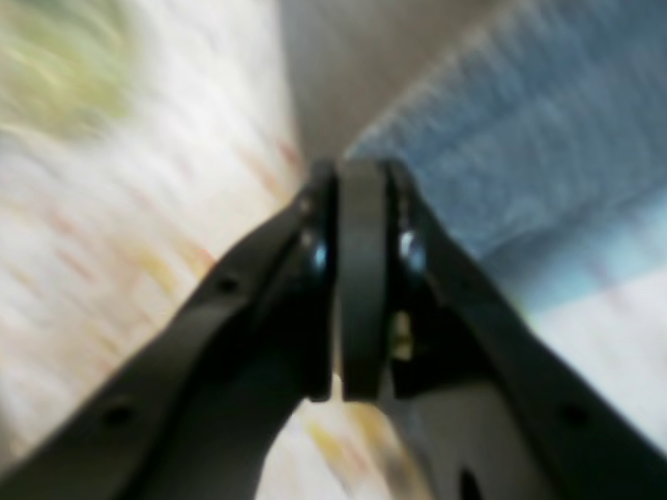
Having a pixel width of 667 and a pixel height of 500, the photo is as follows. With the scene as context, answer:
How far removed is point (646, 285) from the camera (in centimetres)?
20.4

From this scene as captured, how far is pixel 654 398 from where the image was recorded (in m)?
0.20

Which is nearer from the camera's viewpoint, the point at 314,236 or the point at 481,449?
the point at 481,449

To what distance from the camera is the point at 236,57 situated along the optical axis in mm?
282

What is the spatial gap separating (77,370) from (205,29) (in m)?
0.20

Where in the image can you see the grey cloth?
(609, 59)

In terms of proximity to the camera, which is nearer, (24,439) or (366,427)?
(366,427)

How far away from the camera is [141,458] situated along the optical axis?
5.9cm

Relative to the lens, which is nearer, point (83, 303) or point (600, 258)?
point (600, 258)

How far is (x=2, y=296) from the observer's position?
34.6 centimetres

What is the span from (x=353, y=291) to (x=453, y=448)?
0.03 meters

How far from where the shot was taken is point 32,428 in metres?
0.33

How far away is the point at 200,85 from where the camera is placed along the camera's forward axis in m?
0.29

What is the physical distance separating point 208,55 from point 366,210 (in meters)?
0.22

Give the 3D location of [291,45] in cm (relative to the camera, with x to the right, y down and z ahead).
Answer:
(-2.0, -9.9, 26.9)

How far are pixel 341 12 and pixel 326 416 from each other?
0.19 m

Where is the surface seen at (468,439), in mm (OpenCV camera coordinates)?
(19, 27, 80)

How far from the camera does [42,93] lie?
0.33m
